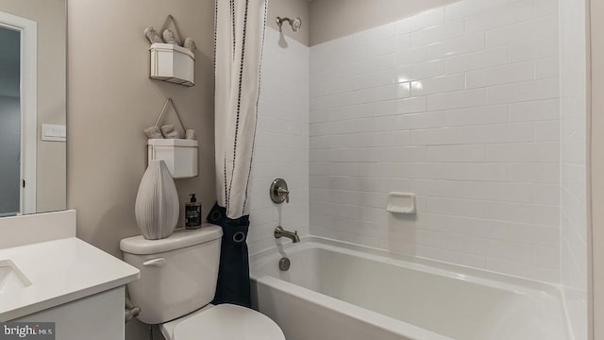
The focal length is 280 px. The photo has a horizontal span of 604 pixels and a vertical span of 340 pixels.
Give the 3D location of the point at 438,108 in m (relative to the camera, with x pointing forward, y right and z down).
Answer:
(1.63, 0.80, -0.36)

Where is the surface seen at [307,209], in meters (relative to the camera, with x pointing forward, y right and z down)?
(2.21, 0.04, 0.31)

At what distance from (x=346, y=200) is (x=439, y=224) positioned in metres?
0.63

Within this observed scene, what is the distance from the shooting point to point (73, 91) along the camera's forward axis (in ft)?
3.64

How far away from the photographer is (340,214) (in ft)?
6.75

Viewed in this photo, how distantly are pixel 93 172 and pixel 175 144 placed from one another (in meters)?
0.34

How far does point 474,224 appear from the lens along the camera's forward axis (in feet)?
5.04

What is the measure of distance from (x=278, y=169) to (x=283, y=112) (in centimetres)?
41

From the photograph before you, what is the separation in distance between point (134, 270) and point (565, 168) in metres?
1.61

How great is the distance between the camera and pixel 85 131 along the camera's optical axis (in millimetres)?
1139

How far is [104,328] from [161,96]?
1.03 metres

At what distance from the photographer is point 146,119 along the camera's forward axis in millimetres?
1310

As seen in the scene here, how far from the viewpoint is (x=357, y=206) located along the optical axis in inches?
77.6

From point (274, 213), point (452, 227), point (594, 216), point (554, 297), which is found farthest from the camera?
point (274, 213)

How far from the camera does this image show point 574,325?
976 mm

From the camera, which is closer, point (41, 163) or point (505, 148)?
point (41, 163)

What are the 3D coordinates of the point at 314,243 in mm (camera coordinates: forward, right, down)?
(2133, 98, 561)

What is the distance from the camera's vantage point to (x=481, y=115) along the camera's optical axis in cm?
150

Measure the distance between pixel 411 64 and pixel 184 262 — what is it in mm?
1671

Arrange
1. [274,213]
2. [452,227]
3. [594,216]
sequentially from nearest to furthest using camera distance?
1. [594,216]
2. [452,227]
3. [274,213]

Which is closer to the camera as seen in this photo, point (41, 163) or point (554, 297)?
point (41, 163)

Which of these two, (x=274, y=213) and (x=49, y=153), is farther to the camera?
(x=274, y=213)

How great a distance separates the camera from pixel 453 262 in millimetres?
1590
